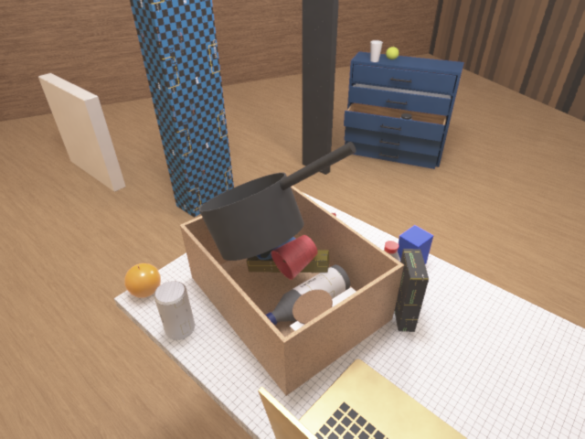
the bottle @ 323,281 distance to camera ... 94.6 centimeters
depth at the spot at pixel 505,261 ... 208.6 centimeters
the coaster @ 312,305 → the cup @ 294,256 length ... 11.7 centimeters
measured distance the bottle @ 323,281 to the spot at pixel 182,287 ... 30.8 centimeters
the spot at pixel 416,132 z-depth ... 255.6 centimeters
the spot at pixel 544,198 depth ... 250.1 centimeters
